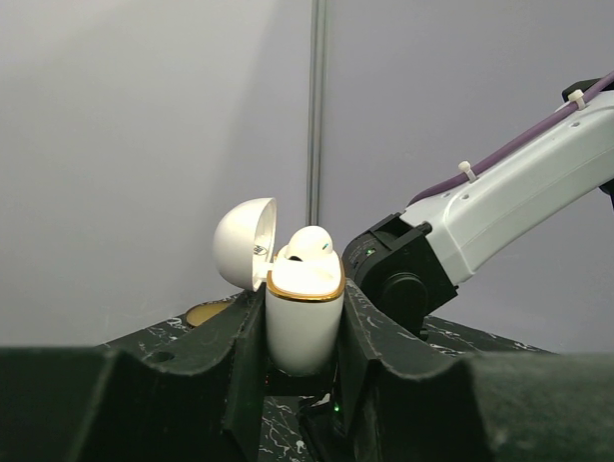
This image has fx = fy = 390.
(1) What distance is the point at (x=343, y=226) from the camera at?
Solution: 102 cm
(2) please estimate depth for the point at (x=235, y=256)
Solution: 11 cm
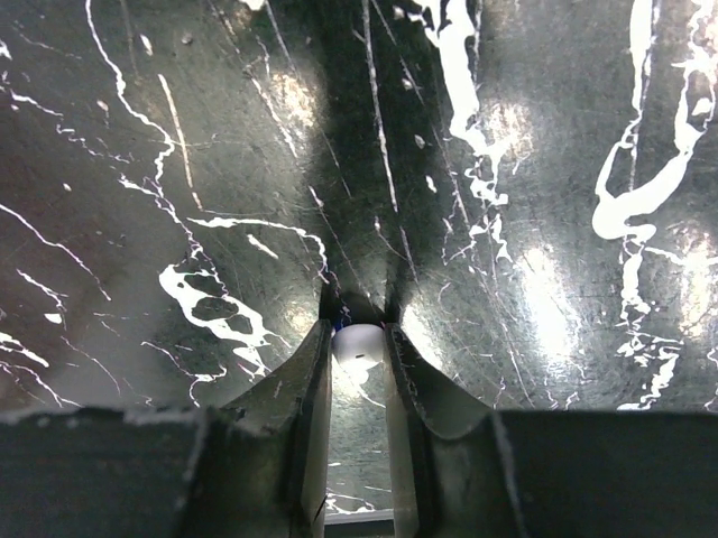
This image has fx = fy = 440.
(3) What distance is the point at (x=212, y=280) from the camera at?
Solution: 14 cm
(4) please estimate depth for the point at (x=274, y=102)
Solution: 10 cm
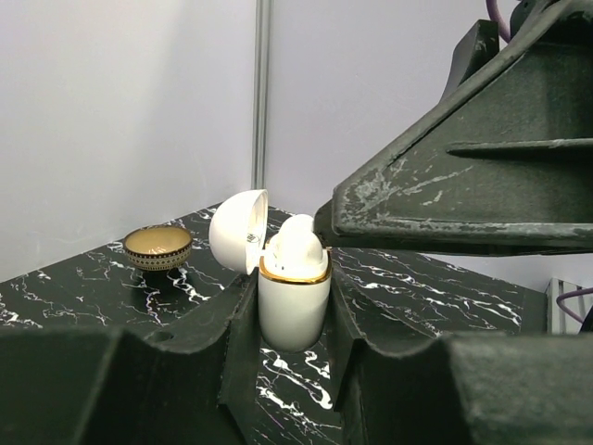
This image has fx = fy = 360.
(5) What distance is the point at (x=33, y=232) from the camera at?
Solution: 59 cm
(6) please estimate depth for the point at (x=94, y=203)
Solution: 66 cm
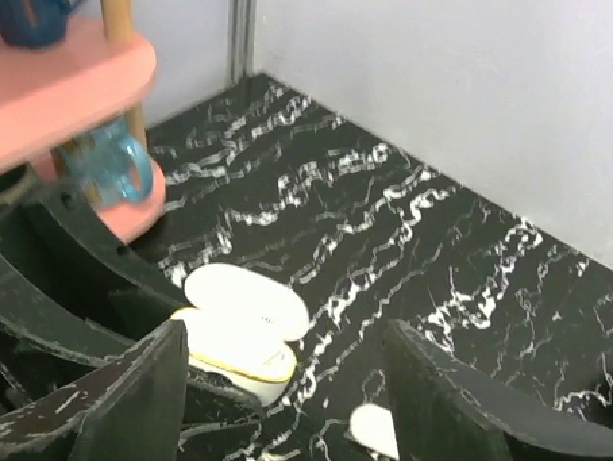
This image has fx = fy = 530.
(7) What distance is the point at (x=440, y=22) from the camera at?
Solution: 69 cm
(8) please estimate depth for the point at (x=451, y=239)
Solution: 70 cm
